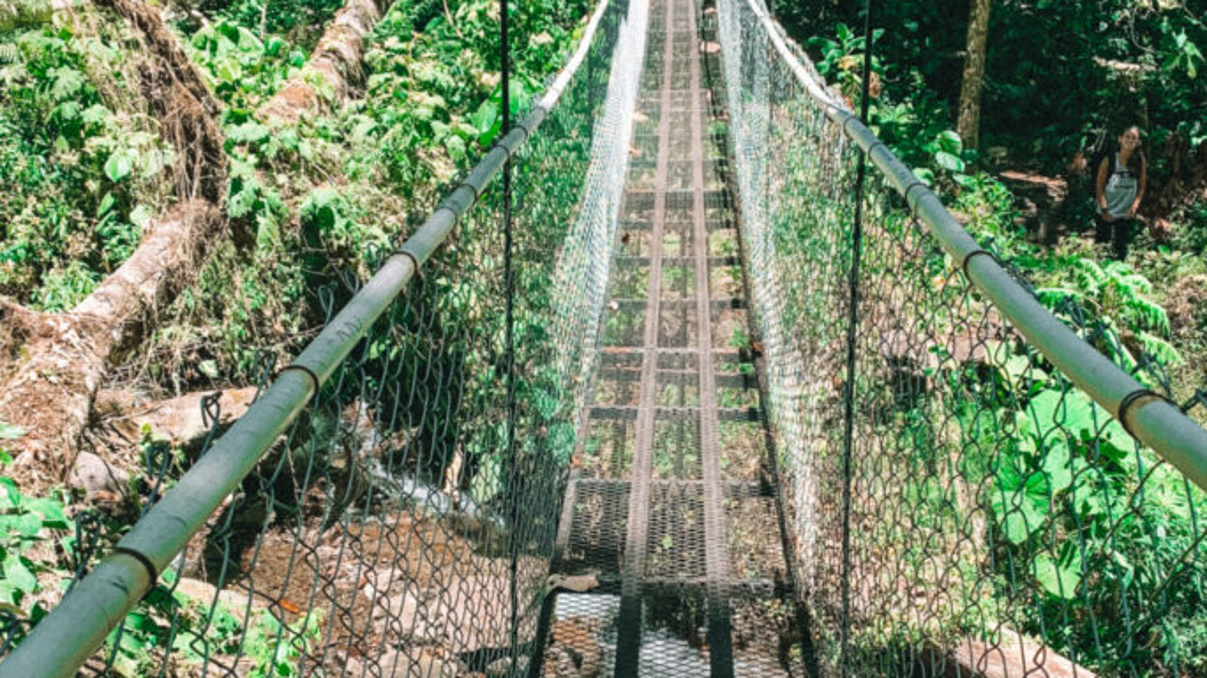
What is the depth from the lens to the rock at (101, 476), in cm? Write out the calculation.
Edges: (68, 474), (125, 474)
Actual size across the line of sight ≈ 18.2 cm
Size in the image = 125 - 68 = 57 px
Focal length ≈ 1220 px
Depth = focal length * actual size / size in the image = 1220 * 18.2 / 57 = 389.5 cm
